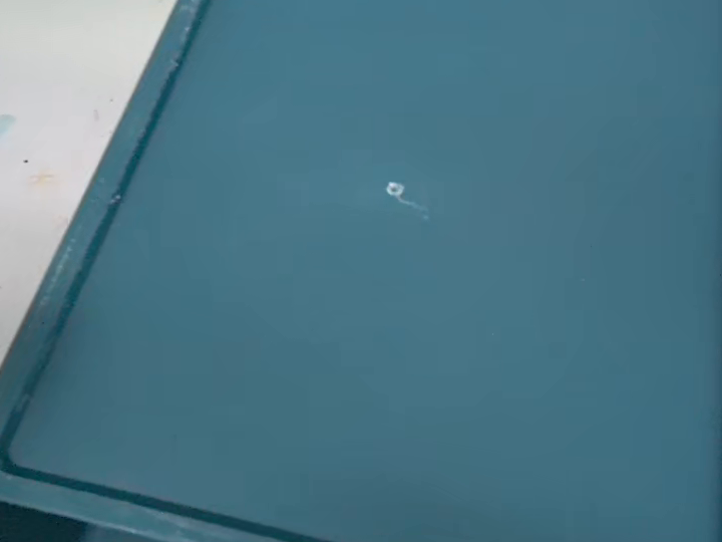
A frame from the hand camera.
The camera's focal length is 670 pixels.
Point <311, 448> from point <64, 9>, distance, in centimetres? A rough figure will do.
It comes to 65 centimetres.
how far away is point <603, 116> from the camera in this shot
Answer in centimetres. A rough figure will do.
20 centimetres.
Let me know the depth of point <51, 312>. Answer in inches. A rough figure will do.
7 inches or so.
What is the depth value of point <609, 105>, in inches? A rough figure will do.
Looks like 8 inches.
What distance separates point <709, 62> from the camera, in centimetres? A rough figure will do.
About 21 centimetres from the camera.
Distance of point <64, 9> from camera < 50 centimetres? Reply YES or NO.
NO
